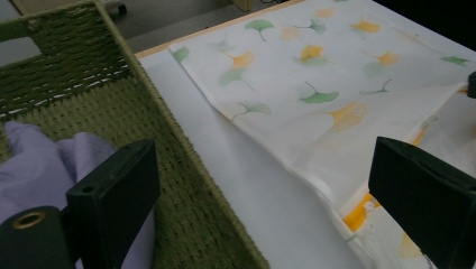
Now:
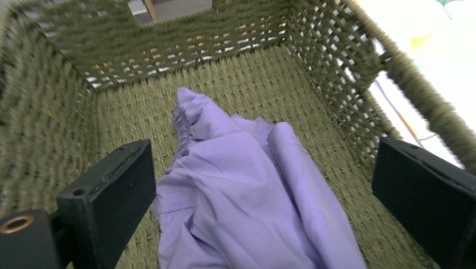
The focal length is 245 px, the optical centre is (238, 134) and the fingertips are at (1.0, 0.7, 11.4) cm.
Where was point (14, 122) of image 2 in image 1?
out of view
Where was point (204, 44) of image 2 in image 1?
[49, 84]
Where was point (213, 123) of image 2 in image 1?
[24, 145]
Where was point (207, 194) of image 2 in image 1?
out of view
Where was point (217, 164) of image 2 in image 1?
[13, 174]
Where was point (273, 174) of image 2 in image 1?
[57, 171]
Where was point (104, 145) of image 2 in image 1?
out of view
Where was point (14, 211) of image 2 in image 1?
out of view
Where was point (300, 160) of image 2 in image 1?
[87, 157]
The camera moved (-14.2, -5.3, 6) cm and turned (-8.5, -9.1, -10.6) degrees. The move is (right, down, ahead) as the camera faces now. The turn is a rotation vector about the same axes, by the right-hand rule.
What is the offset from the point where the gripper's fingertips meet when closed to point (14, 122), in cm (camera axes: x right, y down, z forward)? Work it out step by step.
In image 1: out of view, so can't triangulate
Depth by eye: about 16.2 cm
Right of the camera: about -15.0 cm
Down from the camera: about -0.8 cm
Offset = (right, down, depth) - fingertips = (-15.0, -0.8, 16.2) - (1.0, 0.7, 11.4) = (-16.0, -1.5, 4.8) cm
Between the fingers? no
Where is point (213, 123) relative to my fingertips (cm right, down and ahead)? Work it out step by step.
In image 1: (24, 145)
Lens distortion: small
Corrected for the turn = (24, 145) rotated by (8.5, 9.1, 10.6) degrees = (87, 77)
Disparity in x = 87 - 213 = -126 px
Pixels from centre = 87 - 238 = -151 px
Depth = (focal length * move right - pixels from centre * move ahead) / disparity = (245 * (-14.2) - (-151) * 6) / (-126) = (-3479 - (-906)) / (-126) = -2573 / (-126) = 20.4 cm
Right of the camera = (x - centre x) * depth / focal length = (213 - 238) * 20.4 / 245 = -2.1 cm
Down from the camera = (y - centre y) * depth / focal length = (123 - 134) * 20.4 / 245 = -0.9 cm
Offset = (right, down, depth) - fingertips = (-2.1, -0.9, 20.4) - (1.0, 0.7, 11.4) = (-3.1, -1.6, 9.0) cm
Between the fingers? no
